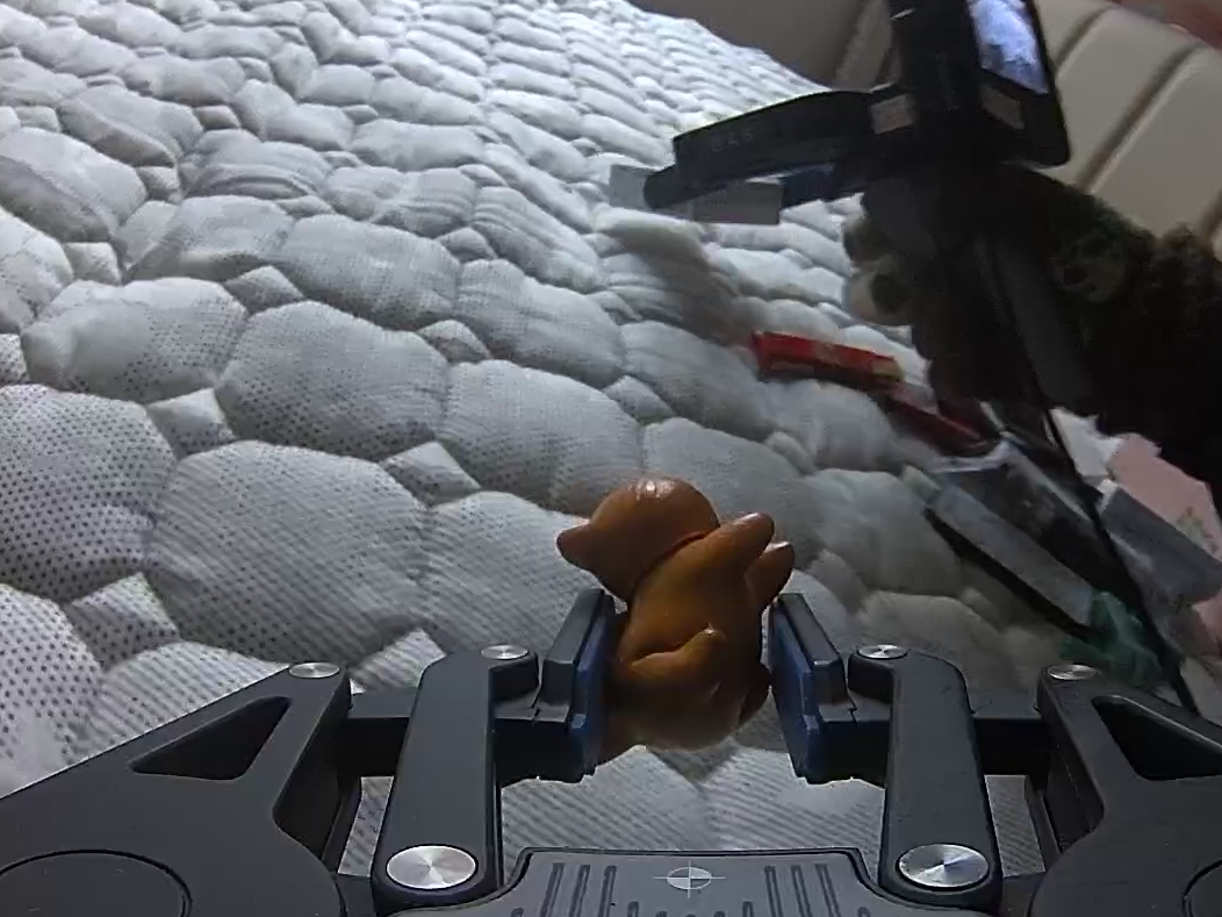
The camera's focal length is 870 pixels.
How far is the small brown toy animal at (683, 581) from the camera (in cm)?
12.7
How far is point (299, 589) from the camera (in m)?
0.190
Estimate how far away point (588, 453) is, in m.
0.279
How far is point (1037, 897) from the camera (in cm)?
5.5
